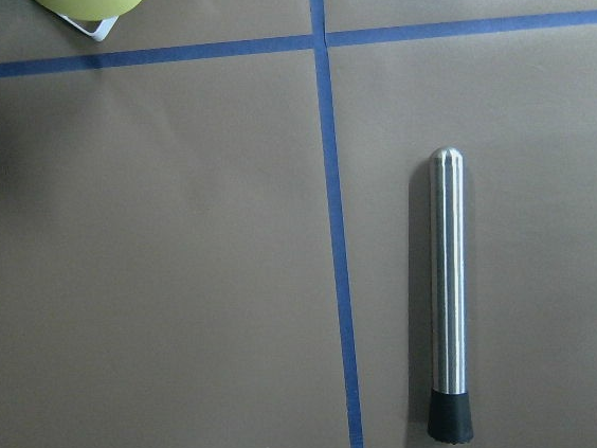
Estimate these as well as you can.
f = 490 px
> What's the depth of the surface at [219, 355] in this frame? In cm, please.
Approx. 35.8 centimetres
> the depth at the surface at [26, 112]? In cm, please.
Approx. 34.1 centimetres
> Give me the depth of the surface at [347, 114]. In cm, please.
Approx. 35.4 centimetres
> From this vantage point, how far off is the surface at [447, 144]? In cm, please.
Approx. 35.9 centimetres
